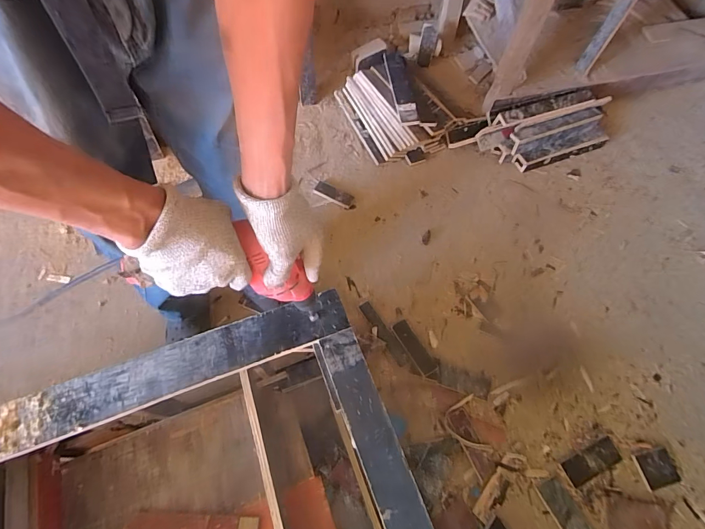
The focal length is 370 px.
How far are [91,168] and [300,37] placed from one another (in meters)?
0.20

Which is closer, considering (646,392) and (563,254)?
(646,392)

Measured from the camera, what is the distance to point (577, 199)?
1.34 m

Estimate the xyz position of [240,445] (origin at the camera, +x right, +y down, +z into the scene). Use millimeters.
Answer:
(-202, 327, 671)

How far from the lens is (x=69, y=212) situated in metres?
0.28

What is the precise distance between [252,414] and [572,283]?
1.03 meters

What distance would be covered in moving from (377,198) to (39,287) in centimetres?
105.3

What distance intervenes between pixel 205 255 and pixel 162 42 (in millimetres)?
250

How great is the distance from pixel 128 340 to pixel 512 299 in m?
1.12

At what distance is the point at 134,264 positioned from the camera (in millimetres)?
387

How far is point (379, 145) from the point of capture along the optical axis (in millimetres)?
1357

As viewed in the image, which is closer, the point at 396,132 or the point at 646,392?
the point at 646,392

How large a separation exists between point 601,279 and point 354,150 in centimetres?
93.8

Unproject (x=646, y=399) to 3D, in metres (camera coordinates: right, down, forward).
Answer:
(0.805, 0.368, 1.016)

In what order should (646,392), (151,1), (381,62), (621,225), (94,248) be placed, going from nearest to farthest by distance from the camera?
(151,1)
(646,392)
(94,248)
(621,225)
(381,62)

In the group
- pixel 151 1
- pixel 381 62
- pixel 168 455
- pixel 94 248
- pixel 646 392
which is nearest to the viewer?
pixel 151 1

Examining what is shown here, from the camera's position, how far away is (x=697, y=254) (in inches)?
49.28

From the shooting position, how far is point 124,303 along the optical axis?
3.468ft

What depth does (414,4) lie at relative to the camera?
1.61m

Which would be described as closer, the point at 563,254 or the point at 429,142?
the point at 563,254

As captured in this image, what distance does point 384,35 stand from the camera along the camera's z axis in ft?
5.46

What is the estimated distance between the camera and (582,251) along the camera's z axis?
4.014ft

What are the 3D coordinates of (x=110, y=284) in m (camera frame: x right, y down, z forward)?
(-0.699, 0.058, 1.076)
